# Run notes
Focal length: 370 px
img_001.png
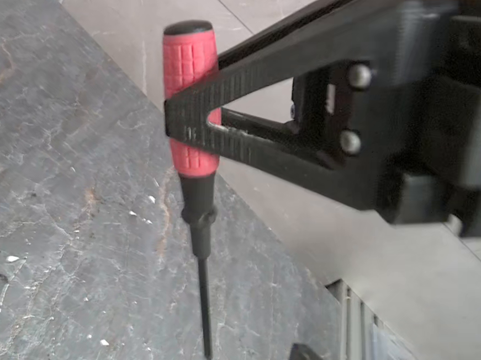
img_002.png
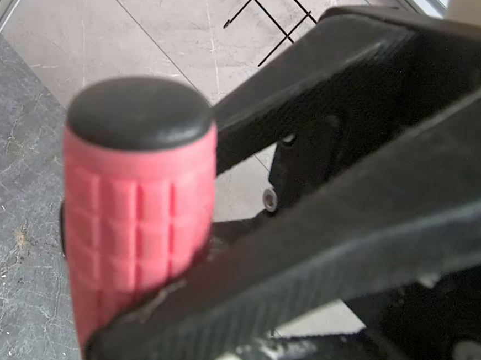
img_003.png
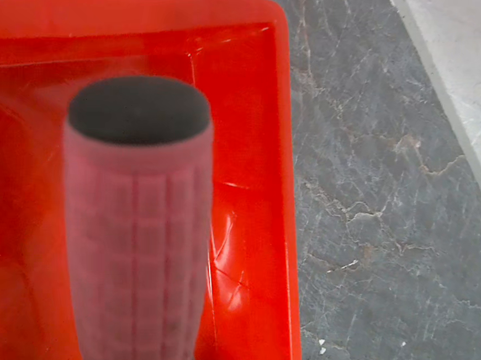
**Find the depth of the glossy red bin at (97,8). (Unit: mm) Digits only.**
100

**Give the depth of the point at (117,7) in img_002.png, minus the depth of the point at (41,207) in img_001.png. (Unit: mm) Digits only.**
257

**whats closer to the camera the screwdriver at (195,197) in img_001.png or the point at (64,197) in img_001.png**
screwdriver at (195,197) in img_001.png

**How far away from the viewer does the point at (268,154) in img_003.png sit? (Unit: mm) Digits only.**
170

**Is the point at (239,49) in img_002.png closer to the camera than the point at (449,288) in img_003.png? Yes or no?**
No

